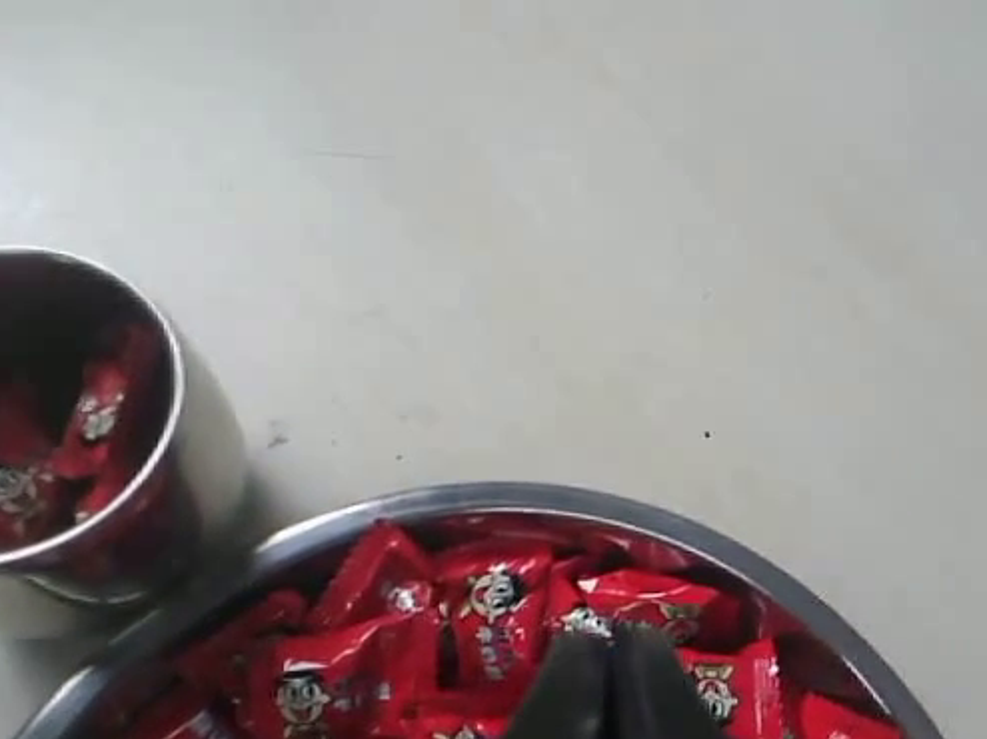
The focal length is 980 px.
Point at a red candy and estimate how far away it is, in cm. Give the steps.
Position in the image: (492, 580)
Edge pixels: (494, 544), (494, 684)
Apparent span = 684 - 544 = 140 px
Real span: about 3.2 cm
Distance = focal length * real span / apparent span = 980 * 3.2 / 140 = 22.4 cm
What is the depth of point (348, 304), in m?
0.296
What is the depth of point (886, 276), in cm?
33.3
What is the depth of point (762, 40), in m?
0.364
